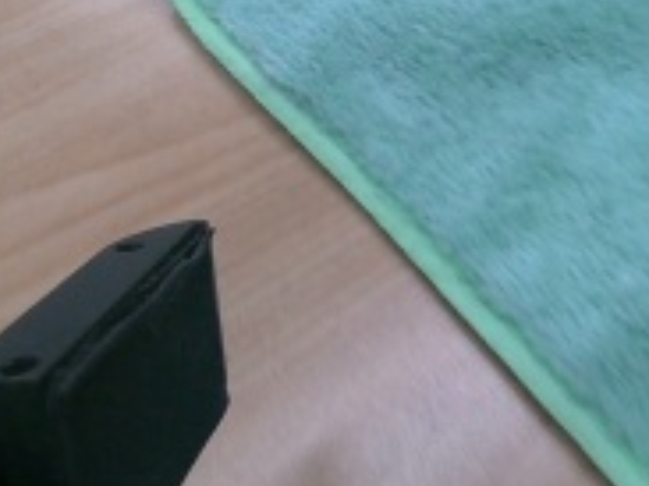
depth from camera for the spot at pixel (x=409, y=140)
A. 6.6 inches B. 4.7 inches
A
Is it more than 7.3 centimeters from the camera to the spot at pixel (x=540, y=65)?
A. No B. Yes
B
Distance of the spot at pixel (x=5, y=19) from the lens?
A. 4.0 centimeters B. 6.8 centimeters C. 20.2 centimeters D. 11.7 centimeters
C
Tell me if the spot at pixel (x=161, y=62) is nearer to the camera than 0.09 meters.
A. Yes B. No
B
